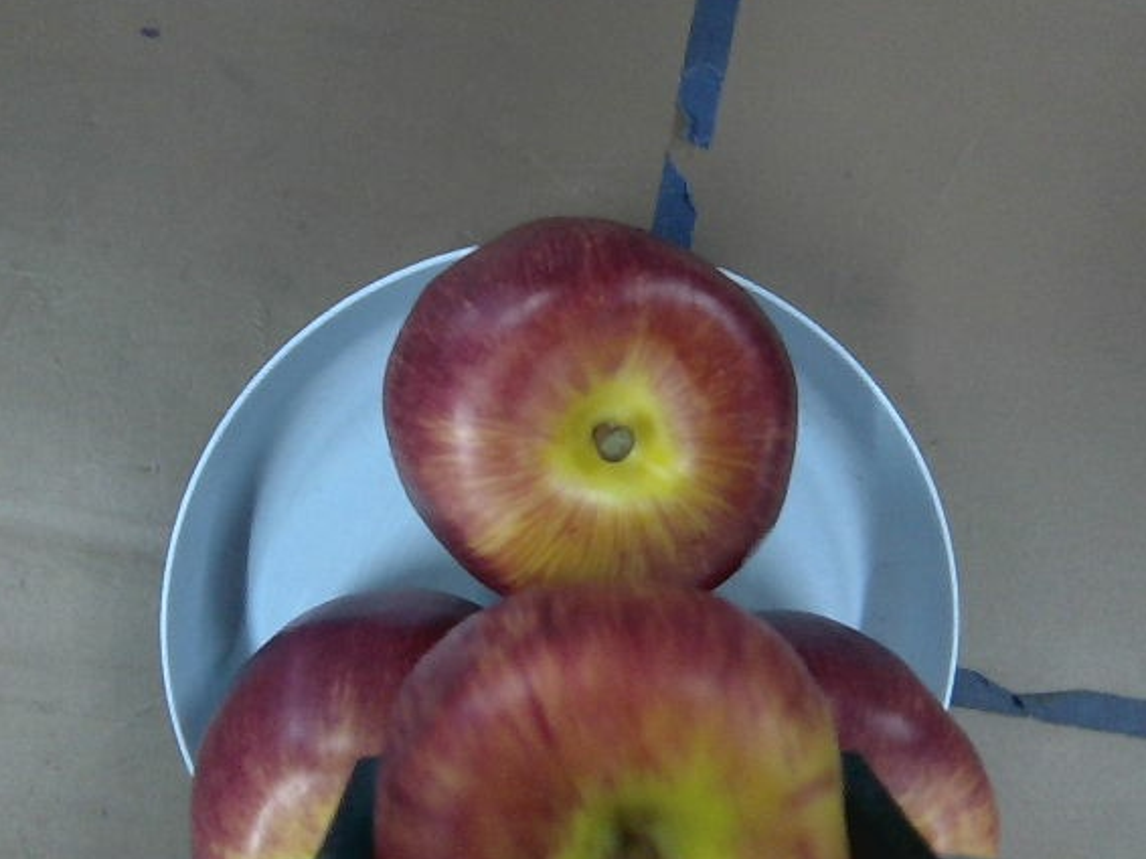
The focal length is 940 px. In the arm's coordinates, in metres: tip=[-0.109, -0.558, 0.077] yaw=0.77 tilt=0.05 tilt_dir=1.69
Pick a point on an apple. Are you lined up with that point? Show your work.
Apple: at (614, 803)
Spot straight below the gripper: (578, 670)
Error right in the image ~ -0.003 m
Error up in the image ~ 0.021 m, after correcting for the viewing angle (in raw pixels, the point is below the landing spot)
Image right, in the arm's axes = (cos(yaw), sin(yaw)) = (cos(0.77), sin(0.77)) = (0.718, 0.696)
Image up, in the arm's axes = (-sin(yaw), cos(yaw)) = (-0.696, 0.718)
Move = error right * image right + error up * image up = -0.003 * (0.718, 0.696) + 0.021 * (-0.696, 0.718) = (-0.017, 0.013) m
Goal = tip + move = (-0.109, -0.558) + (-0.017, 0.013) = (-0.126, -0.545) m
Length of the move = sqrt((-0.017)**2 + 0.013**2) = 0.021 m
Lined up (within 0.02 m)? 0.021 >= 0.02, so no
